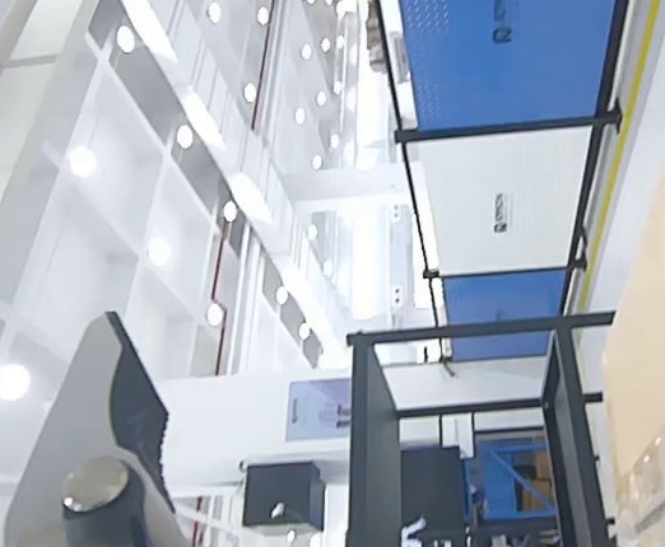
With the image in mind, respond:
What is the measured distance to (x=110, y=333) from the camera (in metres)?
0.117

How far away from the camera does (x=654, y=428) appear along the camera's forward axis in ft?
0.937

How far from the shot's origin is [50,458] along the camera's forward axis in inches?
3.91

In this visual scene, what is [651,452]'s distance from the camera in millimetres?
291

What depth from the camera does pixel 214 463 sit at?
3352 mm

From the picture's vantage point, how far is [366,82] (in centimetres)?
619.9
